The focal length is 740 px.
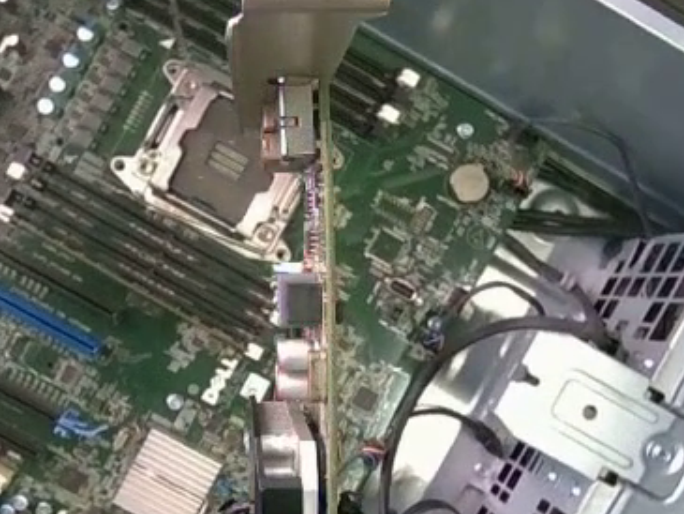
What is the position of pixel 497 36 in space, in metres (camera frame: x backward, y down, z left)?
(-0.331, -0.093, -0.065)

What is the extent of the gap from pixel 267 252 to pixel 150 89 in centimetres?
10.4

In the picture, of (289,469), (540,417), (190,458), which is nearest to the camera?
(289,469)

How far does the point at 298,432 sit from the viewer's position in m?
0.141

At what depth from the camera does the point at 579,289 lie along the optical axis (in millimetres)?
421

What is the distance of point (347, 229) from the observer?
1.292ft

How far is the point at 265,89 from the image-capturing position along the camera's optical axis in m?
0.154

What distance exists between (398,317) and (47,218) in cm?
19.0

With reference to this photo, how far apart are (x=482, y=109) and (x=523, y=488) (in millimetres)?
198

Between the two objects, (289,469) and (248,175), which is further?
(248,175)

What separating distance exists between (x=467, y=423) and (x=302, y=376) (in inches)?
10.85

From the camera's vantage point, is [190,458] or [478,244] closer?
[190,458]

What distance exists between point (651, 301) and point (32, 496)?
32.5 centimetres

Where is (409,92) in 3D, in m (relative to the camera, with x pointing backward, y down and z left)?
(-0.390, -0.083, -0.033)

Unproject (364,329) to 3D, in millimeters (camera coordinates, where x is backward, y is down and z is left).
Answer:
(-393, 39, -11)

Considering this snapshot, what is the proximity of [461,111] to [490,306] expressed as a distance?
0.105 m

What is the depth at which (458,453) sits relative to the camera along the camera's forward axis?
0.413m

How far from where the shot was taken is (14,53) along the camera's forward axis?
0.372 m

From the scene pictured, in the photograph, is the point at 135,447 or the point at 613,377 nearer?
the point at 613,377

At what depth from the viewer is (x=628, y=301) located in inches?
15.25

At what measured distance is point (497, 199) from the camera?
407mm

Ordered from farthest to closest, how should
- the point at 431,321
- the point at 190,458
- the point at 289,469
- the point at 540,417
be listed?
the point at 431,321 > the point at 190,458 > the point at 540,417 > the point at 289,469

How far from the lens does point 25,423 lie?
14.39 inches
